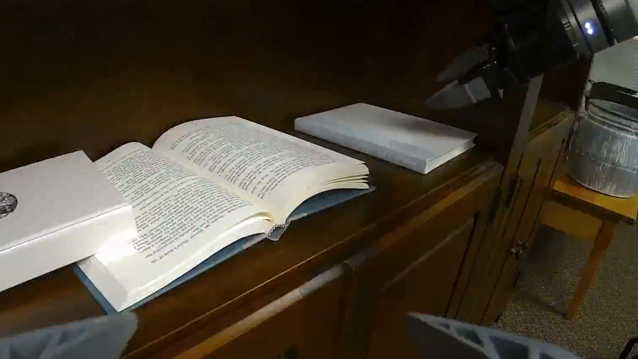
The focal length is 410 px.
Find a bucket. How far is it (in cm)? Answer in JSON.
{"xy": [614, 143], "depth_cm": 117.0}
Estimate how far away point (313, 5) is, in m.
0.637
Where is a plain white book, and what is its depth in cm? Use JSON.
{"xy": [407, 141], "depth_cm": 61.3}
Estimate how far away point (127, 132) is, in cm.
50.8
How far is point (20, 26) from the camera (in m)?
0.379
